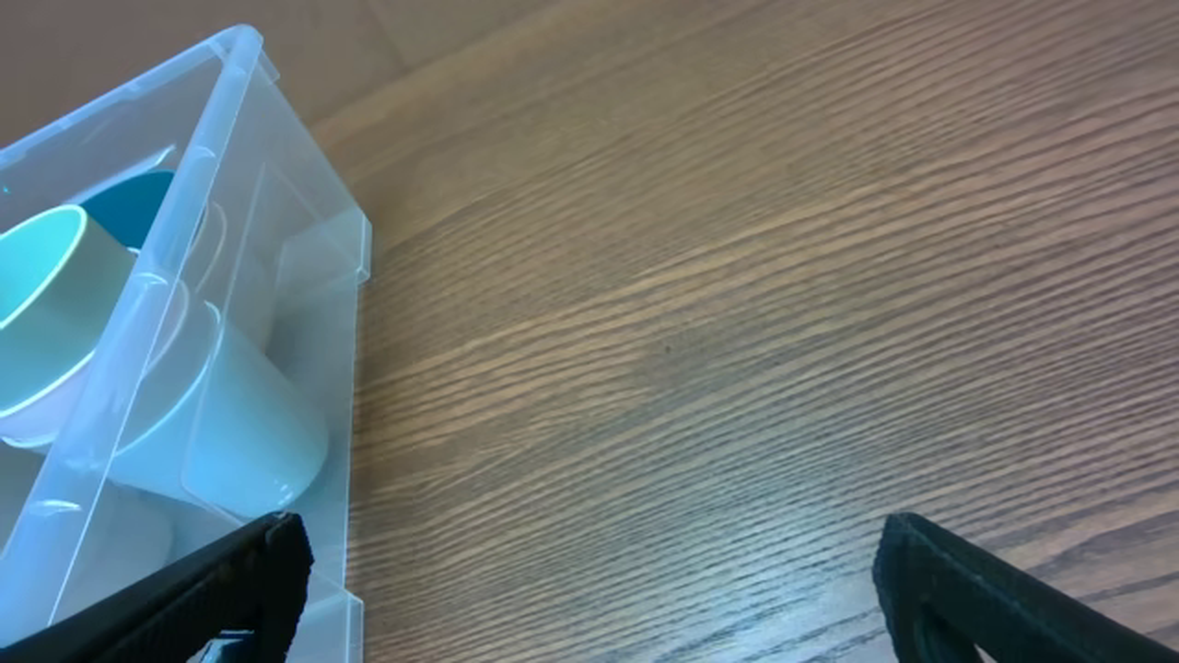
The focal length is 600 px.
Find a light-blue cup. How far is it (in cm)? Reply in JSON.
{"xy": [67, 266], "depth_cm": 18.2}
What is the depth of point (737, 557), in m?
0.202
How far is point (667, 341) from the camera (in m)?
0.268
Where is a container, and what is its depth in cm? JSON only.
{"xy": [203, 122], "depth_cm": 25.8}
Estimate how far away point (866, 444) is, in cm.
20.9
